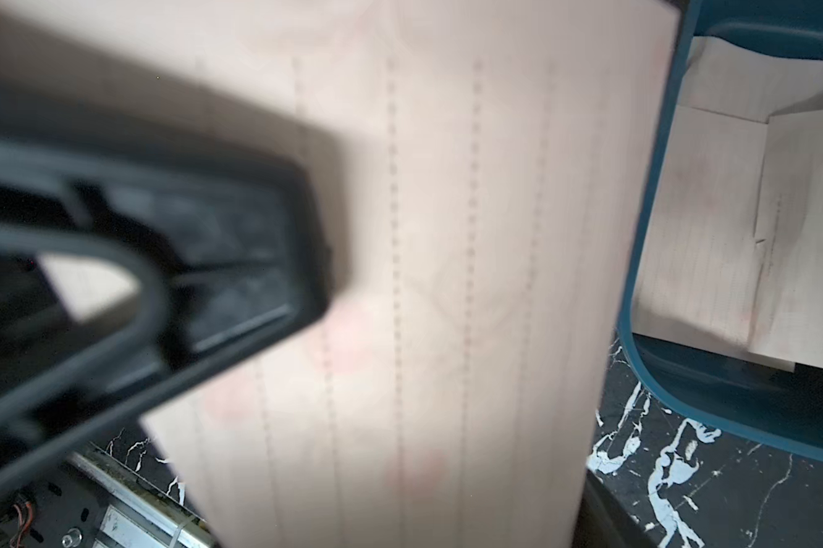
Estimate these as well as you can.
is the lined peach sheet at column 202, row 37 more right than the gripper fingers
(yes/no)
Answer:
No.
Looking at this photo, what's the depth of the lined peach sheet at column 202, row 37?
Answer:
0.040 m.
